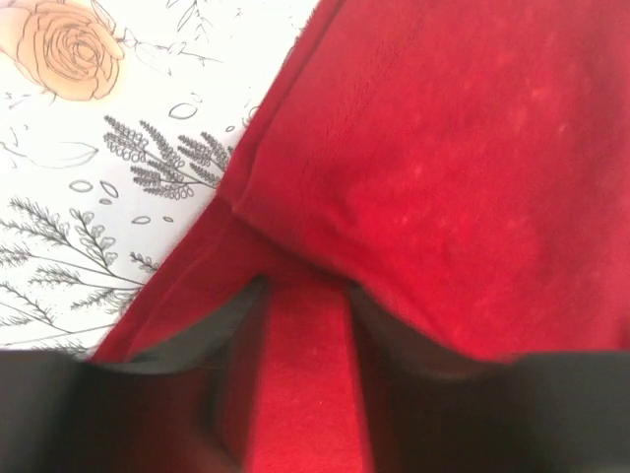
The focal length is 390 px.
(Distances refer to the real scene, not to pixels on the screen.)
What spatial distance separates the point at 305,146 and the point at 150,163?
0.05 meters

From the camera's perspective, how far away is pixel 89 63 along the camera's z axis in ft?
0.38

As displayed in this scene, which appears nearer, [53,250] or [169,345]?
[169,345]

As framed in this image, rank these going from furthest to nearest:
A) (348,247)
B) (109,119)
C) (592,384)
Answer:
(348,247) > (109,119) > (592,384)

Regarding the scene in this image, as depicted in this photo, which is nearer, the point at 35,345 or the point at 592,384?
the point at 592,384

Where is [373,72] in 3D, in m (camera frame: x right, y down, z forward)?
(0.022, -0.055, 0.127)

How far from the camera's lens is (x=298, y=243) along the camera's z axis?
5.45 inches

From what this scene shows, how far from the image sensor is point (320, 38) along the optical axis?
0.402 feet

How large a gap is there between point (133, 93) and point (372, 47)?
0.254 feet

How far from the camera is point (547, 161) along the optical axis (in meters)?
0.15

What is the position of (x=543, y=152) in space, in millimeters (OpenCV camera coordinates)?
(90, -33, 146)

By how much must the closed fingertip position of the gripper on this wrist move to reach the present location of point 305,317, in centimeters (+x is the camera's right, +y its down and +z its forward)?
(0.1, 1.2, 0.2)

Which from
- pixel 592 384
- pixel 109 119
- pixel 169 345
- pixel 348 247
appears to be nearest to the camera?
pixel 592 384

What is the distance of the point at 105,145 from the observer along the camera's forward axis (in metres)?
0.12

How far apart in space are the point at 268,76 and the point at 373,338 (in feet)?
0.29

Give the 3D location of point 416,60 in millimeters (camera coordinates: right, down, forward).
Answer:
(36, -60, 127)

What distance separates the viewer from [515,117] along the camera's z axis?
0.459ft

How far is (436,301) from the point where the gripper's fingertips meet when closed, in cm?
5.8

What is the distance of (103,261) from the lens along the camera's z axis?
137 mm

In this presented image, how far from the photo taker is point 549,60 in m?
0.13

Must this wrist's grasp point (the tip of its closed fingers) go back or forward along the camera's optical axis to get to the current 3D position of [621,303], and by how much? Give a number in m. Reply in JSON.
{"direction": "forward", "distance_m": 0.026}

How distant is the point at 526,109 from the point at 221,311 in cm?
12.7

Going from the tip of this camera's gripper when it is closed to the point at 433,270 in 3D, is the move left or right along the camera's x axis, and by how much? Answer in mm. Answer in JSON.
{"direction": "right", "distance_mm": 52}

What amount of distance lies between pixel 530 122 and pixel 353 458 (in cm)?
16.0

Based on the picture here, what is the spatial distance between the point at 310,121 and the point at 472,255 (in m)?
0.09

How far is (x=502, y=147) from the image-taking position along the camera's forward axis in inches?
5.64
